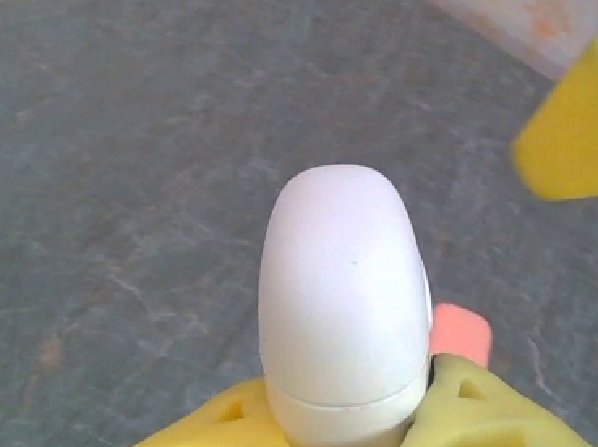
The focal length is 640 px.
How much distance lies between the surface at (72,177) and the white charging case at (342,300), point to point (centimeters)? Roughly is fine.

About 44 cm.

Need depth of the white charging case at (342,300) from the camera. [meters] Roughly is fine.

About 0.07 m.

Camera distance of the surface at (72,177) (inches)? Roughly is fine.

About 18 in.

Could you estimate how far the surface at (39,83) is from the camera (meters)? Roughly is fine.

About 0.53 m.

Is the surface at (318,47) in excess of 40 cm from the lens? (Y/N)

Y.

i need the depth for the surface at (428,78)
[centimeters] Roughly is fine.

About 63 cm.

